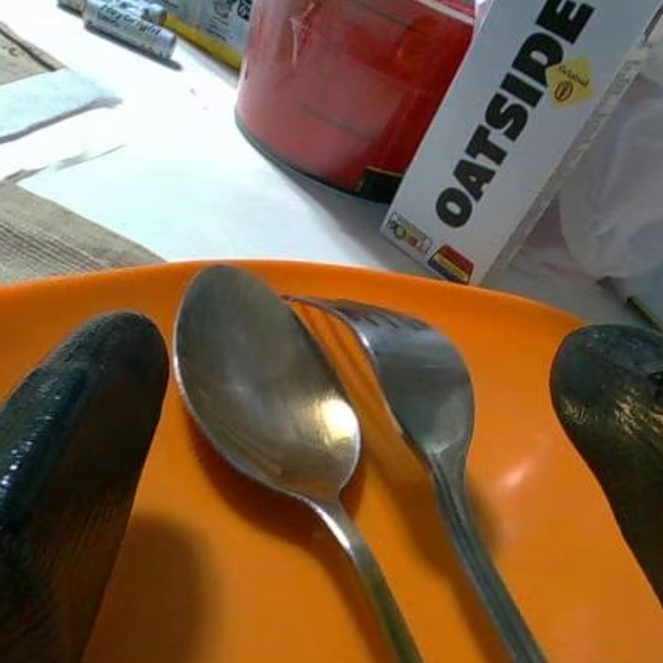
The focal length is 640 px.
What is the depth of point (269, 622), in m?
0.099
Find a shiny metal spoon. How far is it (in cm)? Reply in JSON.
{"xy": [266, 398], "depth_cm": 12.9}
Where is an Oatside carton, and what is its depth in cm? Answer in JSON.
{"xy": [566, 35], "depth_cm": 18.3}
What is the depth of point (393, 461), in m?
0.129
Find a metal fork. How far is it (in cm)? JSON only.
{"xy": [418, 366], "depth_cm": 13.4}
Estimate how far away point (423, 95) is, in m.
0.232
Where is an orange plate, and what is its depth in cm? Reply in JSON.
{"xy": [234, 586], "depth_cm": 10.2}
